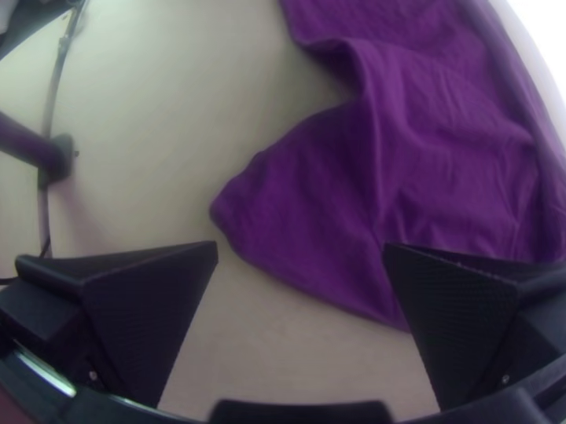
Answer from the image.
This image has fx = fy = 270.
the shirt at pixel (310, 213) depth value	194mm
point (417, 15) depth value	227mm
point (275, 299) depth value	194mm
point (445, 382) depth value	61mm
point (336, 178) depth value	193mm
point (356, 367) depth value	191mm
